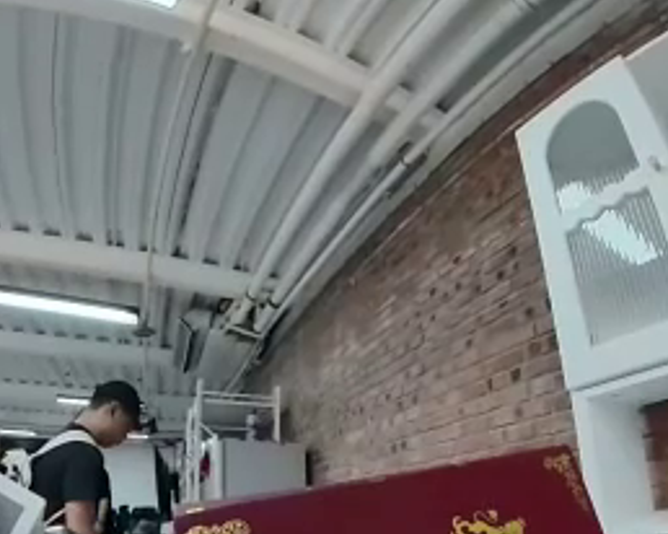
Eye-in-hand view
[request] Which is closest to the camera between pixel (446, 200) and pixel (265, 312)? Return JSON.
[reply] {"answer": "pixel (446, 200)"}
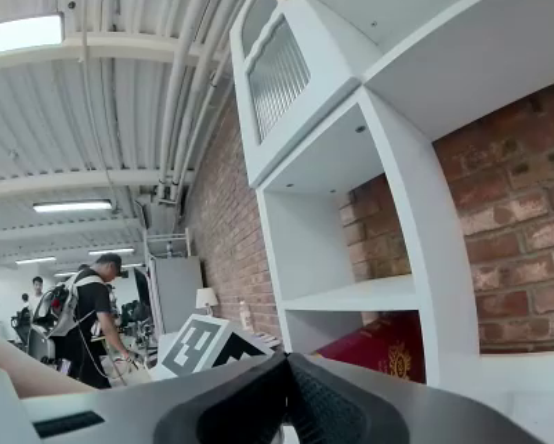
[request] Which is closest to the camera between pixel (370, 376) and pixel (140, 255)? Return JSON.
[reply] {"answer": "pixel (370, 376)"}
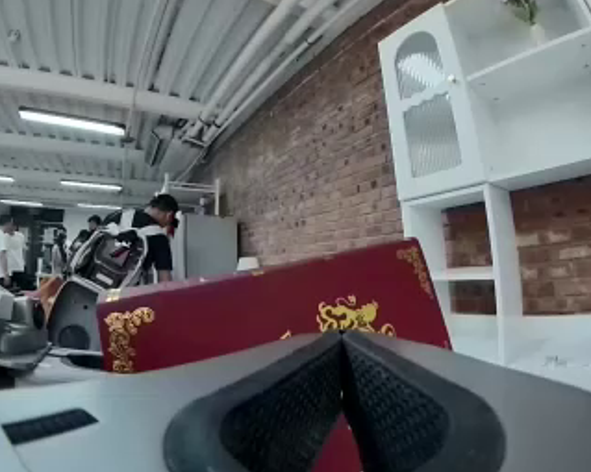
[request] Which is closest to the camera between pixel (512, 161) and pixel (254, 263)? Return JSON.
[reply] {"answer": "pixel (512, 161)"}
